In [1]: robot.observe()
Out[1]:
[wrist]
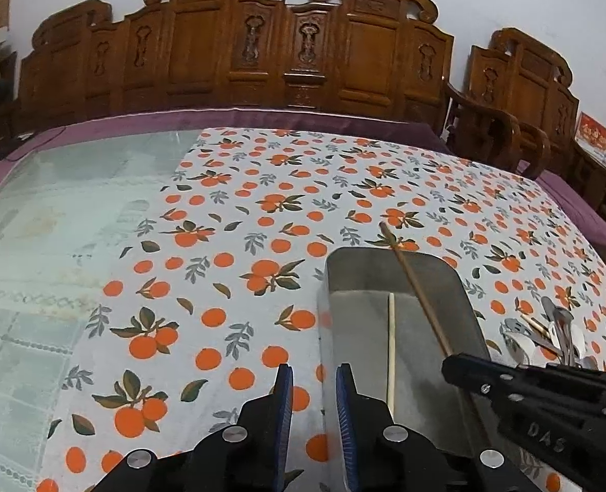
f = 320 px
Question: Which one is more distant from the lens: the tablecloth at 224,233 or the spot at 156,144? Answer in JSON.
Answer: {"estimate": "spot at 156,144"}

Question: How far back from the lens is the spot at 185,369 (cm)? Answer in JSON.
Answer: {"estimate_cm": 22.3}

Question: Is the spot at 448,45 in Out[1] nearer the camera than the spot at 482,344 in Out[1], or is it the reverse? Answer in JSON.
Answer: {"estimate": "spot at 482,344 in Out[1]"}

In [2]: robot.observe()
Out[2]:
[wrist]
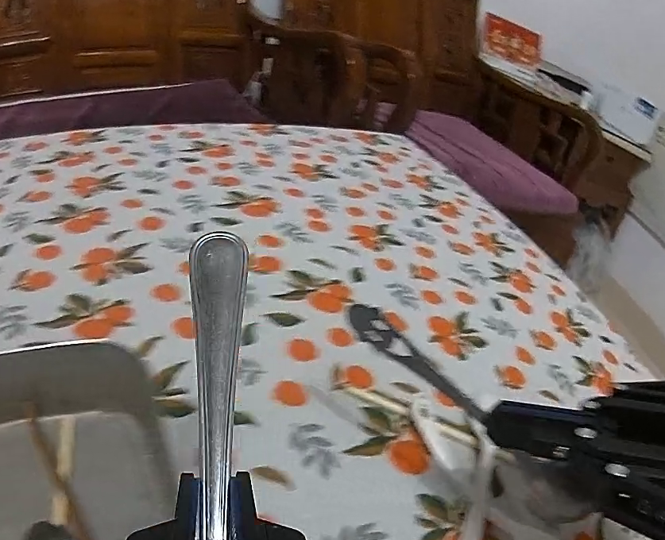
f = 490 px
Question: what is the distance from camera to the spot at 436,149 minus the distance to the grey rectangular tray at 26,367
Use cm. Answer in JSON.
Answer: {"estimate_cm": 87.5}

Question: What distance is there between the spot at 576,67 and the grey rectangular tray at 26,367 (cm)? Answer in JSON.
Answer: {"estimate_cm": 223.3}

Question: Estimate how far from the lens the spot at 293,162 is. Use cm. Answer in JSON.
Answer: {"estimate_cm": 58.9}

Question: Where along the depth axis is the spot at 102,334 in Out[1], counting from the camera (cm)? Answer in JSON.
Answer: {"estimate_cm": 23.6}

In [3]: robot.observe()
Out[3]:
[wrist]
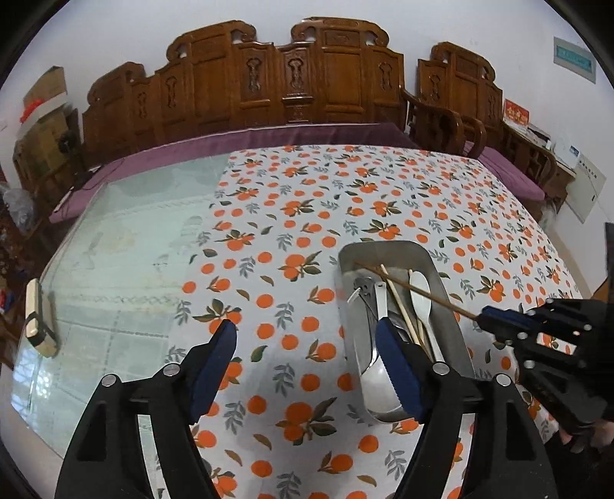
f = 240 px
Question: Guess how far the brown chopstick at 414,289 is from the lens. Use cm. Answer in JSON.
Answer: {"estimate_cm": 27.2}

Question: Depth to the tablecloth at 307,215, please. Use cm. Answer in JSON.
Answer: {"estimate_cm": 41.0}

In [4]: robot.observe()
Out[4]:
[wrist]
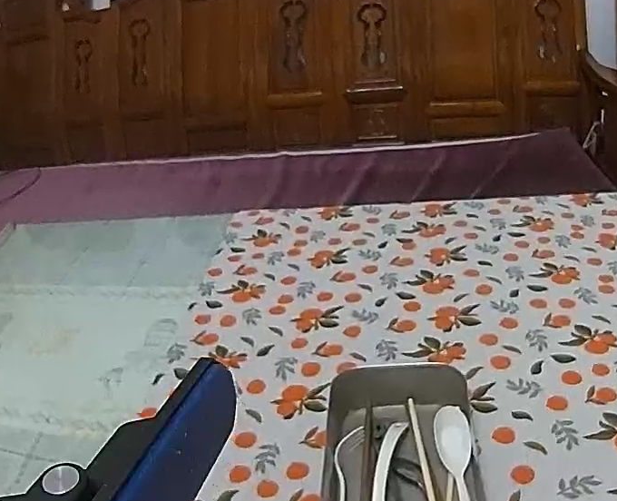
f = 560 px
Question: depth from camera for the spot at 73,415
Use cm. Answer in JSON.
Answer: {"estimate_cm": 58.7}

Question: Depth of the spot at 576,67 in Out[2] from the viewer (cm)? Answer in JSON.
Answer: {"estimate_cm": 180.1}

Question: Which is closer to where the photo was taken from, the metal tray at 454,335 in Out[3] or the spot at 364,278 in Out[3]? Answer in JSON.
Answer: {"estimate": "metal tray at 454,335 in Out[3]"}

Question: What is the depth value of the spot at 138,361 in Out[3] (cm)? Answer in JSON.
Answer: {"estimate_cm": 23.8}

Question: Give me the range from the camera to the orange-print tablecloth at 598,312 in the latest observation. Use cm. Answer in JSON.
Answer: {"estimate_cm": 59.5}

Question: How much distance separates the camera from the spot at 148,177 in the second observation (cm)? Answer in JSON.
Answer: {"estimate_cm": 47.8}

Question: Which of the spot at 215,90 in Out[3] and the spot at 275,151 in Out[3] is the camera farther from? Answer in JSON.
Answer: {"estimate": "spot at 215,90 in Out[3]"}

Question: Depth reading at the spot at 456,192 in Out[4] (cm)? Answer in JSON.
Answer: {"estimate_cm": 116.8}

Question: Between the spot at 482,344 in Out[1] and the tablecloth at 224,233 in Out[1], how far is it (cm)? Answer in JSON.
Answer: {"estimate_cm": 28.8}

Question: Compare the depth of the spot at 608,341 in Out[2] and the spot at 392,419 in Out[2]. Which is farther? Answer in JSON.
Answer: {"estimate": "spot at 608,341 in Out[2]"}

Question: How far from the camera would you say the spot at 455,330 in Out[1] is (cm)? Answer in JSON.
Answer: {"estimate_cm": 24.3}

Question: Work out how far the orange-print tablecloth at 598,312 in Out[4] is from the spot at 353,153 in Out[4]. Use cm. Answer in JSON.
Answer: {"estimate_cm": 92.8}

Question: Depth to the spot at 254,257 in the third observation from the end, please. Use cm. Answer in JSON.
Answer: {"estimate_cm": 40.4}

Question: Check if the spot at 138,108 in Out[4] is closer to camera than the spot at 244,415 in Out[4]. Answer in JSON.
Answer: {"estimate": false}

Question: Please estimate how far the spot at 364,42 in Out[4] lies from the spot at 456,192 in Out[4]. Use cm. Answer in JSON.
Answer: {"estimate_cm": 55.4}

